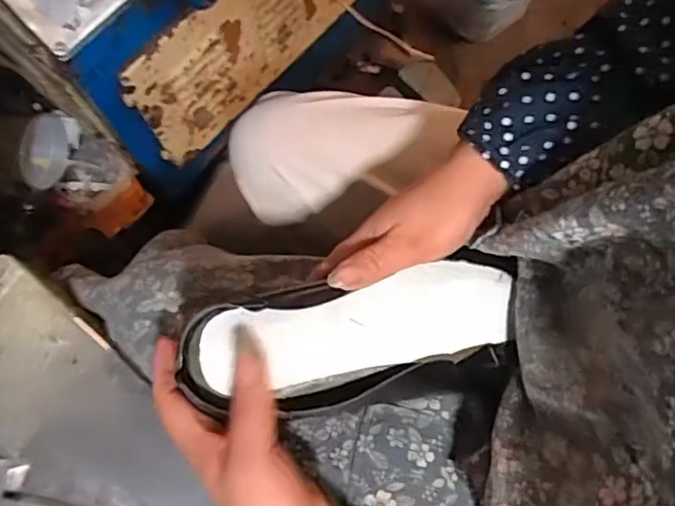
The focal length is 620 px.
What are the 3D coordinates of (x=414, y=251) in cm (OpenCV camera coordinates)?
(5.0, -0.1, 39.7)

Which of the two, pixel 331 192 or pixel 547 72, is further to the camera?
pixel 331 192

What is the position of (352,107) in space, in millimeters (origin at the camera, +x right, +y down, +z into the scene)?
(13, -130, 555)

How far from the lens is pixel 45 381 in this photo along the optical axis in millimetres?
495

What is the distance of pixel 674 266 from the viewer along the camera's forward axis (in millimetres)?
300

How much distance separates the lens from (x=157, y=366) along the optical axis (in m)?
0.40

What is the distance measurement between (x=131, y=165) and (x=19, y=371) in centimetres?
53.8

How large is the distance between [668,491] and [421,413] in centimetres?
20.1

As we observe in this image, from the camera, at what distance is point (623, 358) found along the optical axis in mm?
302

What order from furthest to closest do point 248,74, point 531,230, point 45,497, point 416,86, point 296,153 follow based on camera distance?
point 416,86, point 248,74, point 296,153, point 45,497, point 531,230

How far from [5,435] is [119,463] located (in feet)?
0.31

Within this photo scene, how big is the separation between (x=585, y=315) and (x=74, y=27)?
651 mm

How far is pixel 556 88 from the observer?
387 mm

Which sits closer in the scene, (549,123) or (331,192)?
(549,123)

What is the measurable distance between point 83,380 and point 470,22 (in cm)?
122.2

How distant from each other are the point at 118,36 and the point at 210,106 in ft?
0.88

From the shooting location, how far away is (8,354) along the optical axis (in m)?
0.50

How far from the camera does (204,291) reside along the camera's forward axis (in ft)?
1.53

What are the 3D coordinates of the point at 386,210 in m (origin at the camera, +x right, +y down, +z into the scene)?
(0.033, -0.028, 0.412)

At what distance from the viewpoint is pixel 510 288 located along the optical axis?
0.42 metres

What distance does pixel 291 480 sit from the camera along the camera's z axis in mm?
335

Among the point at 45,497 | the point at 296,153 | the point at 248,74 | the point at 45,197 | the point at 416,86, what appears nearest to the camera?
the point at 45,497

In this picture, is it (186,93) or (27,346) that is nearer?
(27,346)
